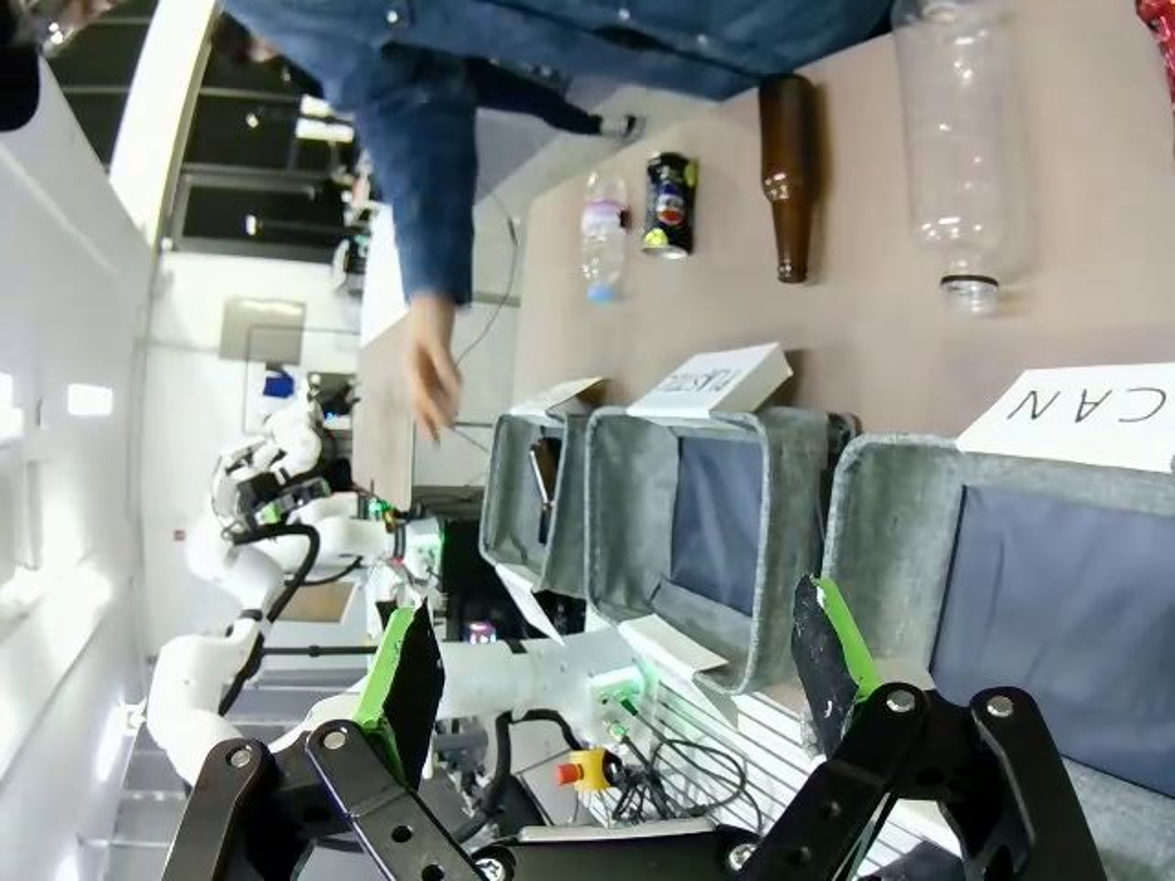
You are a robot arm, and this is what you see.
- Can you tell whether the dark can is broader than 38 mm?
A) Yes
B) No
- A
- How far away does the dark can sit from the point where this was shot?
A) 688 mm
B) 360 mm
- A
